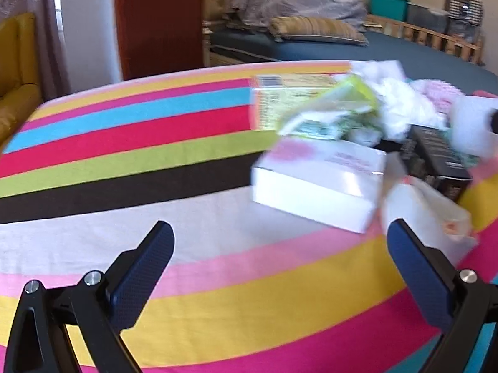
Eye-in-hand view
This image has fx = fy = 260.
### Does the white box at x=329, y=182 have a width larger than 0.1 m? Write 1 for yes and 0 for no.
0

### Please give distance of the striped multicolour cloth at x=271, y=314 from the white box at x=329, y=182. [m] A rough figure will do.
0.10 m

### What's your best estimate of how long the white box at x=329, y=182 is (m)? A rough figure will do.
0.09 m

